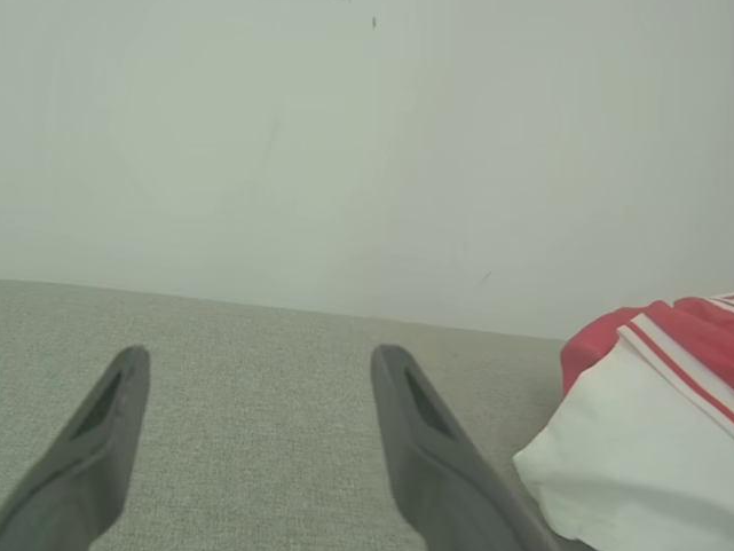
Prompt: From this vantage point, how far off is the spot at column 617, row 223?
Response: Around 693 mm.

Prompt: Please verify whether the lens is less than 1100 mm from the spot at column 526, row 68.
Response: yes

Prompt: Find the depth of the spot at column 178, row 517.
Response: That's 230 mm.

